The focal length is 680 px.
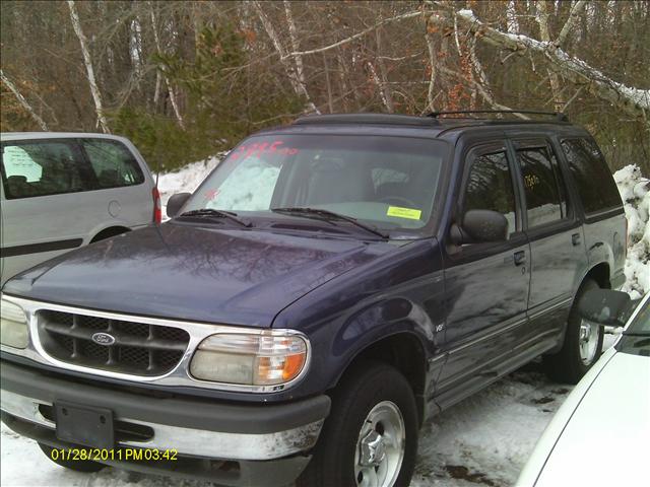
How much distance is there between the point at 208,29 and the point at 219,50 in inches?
26.8

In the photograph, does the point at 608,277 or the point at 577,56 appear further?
the point at 577,56

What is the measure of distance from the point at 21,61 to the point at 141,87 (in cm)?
393

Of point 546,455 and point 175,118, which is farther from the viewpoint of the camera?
point 175,118

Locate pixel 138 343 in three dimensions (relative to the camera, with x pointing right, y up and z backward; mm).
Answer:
(-757, -406, -2742)

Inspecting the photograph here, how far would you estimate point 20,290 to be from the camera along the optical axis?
3.15 meters

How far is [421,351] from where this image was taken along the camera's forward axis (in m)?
3.28

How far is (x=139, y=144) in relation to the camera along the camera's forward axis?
17.0 m

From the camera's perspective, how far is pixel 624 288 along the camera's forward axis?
7.26 metres

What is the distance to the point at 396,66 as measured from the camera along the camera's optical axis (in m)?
12.0

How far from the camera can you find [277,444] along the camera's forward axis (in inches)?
100

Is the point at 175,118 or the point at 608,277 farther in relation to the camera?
the point at 175,118

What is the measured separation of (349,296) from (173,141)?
14463 mm

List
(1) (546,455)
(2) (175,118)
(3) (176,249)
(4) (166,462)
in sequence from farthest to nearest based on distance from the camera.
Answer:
1. (2) (175,118)
2. (3) (176,249)
3. (4) (166,462)
4. (1) (546,455)

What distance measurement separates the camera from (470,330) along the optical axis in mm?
3645

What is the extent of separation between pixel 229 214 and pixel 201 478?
1680 mm

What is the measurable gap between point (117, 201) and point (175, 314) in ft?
16.7

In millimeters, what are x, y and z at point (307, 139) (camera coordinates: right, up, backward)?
(-111, 649, -4211)

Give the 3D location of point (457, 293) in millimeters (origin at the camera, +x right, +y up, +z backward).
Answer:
(691, -262, -3520)

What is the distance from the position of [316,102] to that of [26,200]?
380 inches

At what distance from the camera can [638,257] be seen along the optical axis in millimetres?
7676

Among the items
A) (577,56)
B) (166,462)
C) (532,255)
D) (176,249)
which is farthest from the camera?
(577,56)

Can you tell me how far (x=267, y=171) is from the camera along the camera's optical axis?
13.9 ft
